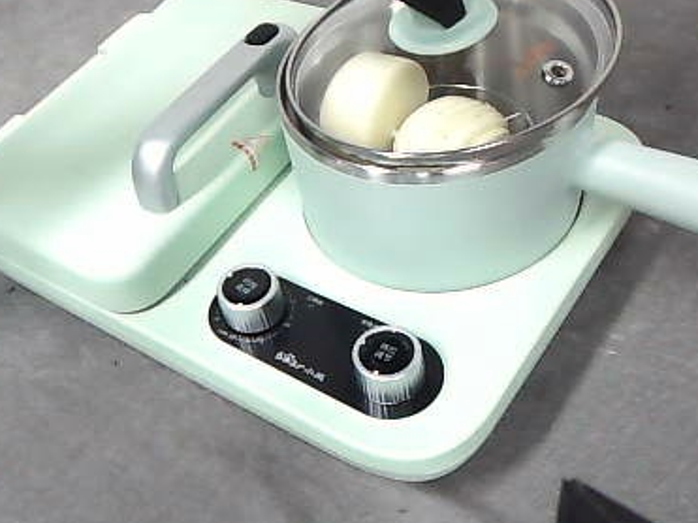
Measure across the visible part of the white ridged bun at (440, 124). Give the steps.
True span ≈ 5.3 cm
Opposite edges: (400, 126), (507, 121)
Apparent span = √((507 - 400)² + (126 - 121)²) = 107 px
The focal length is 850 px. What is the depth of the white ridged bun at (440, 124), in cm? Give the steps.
Depth = focal length · true span / apparent span = 850 · 5.3 / 107 = 42.1 cm
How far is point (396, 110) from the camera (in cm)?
44.3
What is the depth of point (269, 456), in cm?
46.3
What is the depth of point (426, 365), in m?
0.411
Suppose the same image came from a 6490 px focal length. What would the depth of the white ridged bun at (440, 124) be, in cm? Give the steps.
Depth = focal length · true span / apparent span = 6490 · 5.3 / 107 = 321.5 cm
